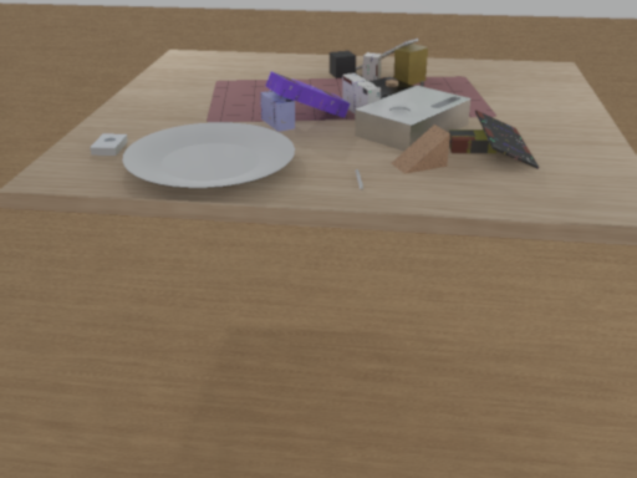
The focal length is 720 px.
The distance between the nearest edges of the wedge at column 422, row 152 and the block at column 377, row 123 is 0.027 m.
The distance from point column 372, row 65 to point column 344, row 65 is 0.070 m.
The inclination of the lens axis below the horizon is 29 degrees.
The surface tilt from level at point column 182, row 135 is 17 degrees.
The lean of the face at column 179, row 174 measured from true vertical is 83 degrees.
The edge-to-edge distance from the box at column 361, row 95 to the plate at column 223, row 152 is 0.188 m.
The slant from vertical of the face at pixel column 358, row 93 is 1 degree.
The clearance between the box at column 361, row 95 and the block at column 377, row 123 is 0.017 m.
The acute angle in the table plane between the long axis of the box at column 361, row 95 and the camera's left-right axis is 66 degrees.
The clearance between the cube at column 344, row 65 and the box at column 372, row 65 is 0.026 m.
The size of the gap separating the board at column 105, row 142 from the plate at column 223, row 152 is 0.029 m.
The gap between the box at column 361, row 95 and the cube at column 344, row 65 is 0.173 m.
